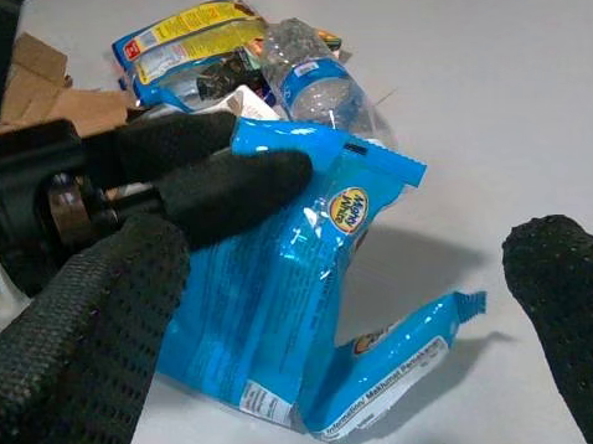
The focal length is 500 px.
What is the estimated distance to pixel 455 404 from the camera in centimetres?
18.5

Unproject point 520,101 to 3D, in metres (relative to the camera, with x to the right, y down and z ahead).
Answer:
(0.151, -0.081, 0.327)

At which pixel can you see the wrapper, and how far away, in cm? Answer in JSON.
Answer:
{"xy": [283, 294], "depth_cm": 19.3}

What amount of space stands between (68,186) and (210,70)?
260mm

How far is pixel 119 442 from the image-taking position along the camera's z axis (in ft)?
0.245

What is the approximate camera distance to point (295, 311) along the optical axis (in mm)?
191

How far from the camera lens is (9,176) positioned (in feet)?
0.503

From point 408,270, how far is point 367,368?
61 millimetres

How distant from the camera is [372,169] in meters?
0.200

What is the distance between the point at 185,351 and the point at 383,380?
81mm

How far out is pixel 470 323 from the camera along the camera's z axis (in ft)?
0.679

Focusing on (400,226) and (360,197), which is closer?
(360,197)

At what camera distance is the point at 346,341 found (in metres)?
0.218

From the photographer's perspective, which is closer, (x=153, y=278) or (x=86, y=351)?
(x=86, y=351)

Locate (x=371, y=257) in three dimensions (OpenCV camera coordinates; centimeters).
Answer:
(3.8, 1.8, 25.1)

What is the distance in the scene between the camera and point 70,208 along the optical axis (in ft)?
0.523

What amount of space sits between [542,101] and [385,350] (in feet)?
0.724

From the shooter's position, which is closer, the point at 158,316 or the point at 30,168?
the point at 158,316
